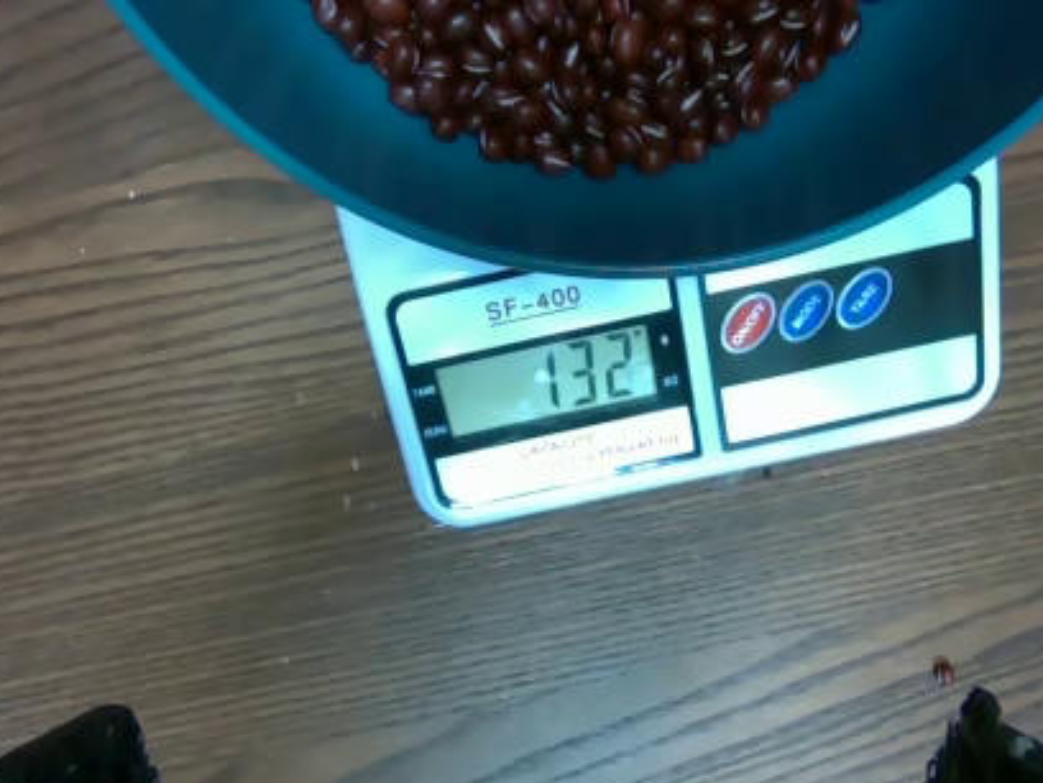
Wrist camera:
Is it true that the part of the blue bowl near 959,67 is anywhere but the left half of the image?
yes
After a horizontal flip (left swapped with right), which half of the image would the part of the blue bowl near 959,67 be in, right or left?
left
